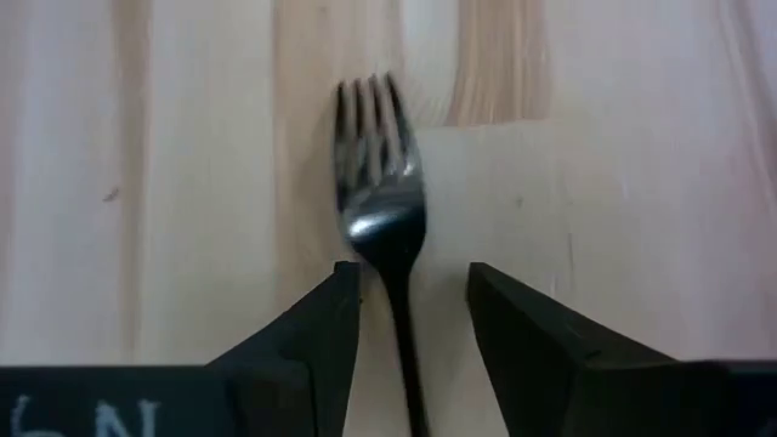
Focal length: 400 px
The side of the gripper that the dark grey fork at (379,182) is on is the left.
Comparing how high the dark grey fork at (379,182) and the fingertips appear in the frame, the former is higher.
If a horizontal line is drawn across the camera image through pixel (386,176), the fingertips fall below it.
